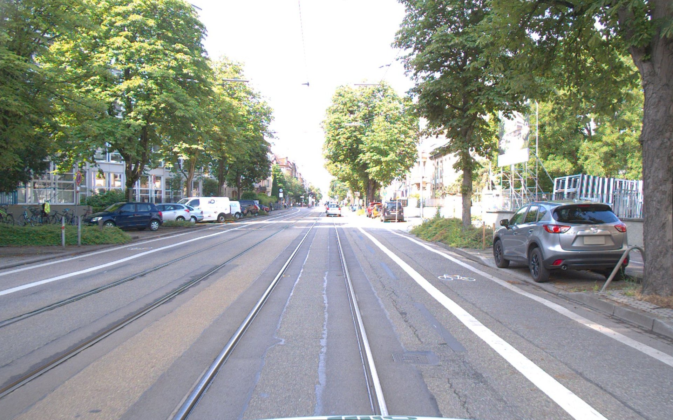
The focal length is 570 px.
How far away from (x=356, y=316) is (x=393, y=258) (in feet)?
29.7

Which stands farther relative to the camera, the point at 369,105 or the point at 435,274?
the point at 369,105

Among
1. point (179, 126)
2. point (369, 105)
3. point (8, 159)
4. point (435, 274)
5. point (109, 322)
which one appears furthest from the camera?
point (369, 105)

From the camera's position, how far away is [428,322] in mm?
7567

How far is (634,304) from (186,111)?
25.5 meters

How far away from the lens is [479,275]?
44.5ft

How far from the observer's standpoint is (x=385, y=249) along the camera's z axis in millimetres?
20502

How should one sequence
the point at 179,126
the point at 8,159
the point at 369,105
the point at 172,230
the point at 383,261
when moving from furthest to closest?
the point at 369,105
the point at 172,230
the point at 179,126
the point at 8,159
the point at 383,261

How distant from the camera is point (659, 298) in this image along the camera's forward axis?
30.0ft

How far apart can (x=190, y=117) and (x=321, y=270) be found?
62.3 ft

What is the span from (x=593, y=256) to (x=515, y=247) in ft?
6.20

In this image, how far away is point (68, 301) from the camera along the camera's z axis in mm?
9196

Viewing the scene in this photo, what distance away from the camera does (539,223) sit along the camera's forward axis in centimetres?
1253

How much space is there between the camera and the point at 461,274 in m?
13.5

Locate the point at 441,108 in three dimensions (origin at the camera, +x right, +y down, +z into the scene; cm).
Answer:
(402, -377, 2286)

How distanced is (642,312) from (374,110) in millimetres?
62724

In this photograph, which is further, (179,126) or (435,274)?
(179,126)

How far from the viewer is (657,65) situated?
9.42m

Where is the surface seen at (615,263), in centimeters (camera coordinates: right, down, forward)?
(478, 95, 989)

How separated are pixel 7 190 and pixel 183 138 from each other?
1753 cm

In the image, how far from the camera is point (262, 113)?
190ft

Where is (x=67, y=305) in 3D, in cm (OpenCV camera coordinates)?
(-436, 150, 898)

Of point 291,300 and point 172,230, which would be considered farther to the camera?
point 172,230
